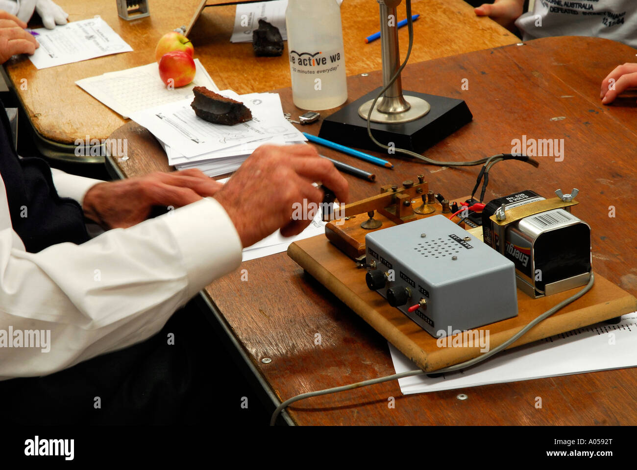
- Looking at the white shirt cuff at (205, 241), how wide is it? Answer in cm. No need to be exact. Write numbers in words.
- Nine centimetres.
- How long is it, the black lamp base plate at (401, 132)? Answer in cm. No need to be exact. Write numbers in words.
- Twenty-four centimetres.
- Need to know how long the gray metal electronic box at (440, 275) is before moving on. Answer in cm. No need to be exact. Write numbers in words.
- Seventeen centimetres.
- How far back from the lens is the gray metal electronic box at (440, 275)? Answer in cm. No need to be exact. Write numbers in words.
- One hundred one centimetres.
